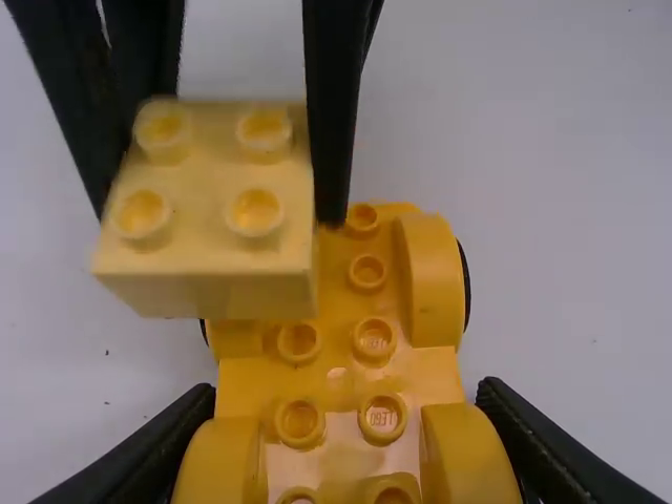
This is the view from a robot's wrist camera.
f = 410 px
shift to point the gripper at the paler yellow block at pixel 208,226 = Left 2 cm, up 5 cm.
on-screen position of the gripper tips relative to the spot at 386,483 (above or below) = Above.
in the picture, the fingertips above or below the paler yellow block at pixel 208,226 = Below.
